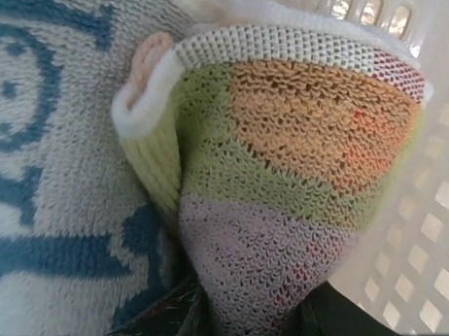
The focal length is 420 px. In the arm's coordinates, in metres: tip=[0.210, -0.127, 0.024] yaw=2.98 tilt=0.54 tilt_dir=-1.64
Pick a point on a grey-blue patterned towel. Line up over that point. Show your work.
Grey-blue patterned towel: pixel (47, 160)
Where the gripper would land: (262, 259)
Gap right in the image: about -0.052 m
Gap up in the image: about 0.043 m
Image right, in the arm's axes = (cos(yaw), sin(yaw)) = (cos(2.98), sin(2.98)) = (-0.987, 0.161)
Image up, in the arm's axes = (-sin(yaw), cos(yaw)) = (-0.161, -0.987)
Move = gap right * image right + gap up * image up = -0.052 * (-0.987, 0.161) + 0.043 * (-0.161, -0.987) = (0.044, -0.051) m
Target = tip + move = (0.210, -0.127) + (0.044, -0.051) = (0.254, -0.178) m
Distance to move = sqrt(0.044^2 + (-0.051)^2) = 0.067 m
Lined up already (within 0.02 m)? 0.067 >= 0.02, so no
